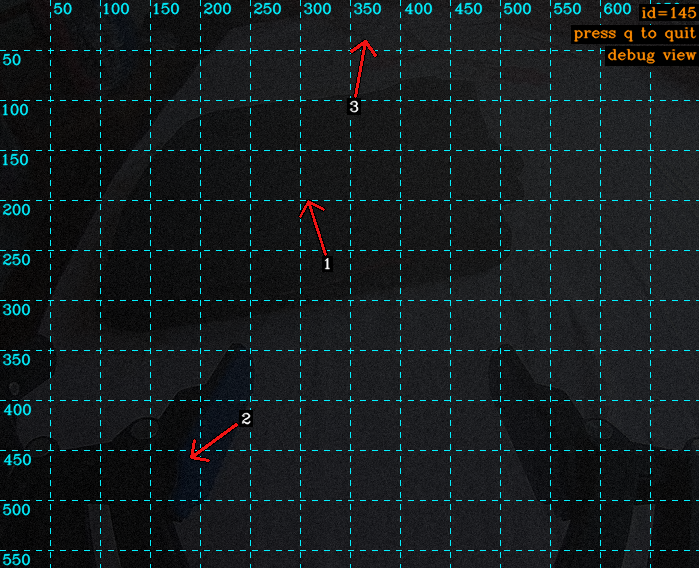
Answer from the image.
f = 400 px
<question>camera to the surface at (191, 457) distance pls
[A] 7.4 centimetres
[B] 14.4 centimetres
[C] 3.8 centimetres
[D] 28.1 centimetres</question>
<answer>[A]</answer>
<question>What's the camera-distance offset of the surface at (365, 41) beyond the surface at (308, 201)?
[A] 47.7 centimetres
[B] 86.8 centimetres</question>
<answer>[A]</answer>
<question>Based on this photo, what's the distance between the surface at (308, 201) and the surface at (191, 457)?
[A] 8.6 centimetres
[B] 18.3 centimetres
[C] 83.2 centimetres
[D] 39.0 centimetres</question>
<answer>[B]</answer>
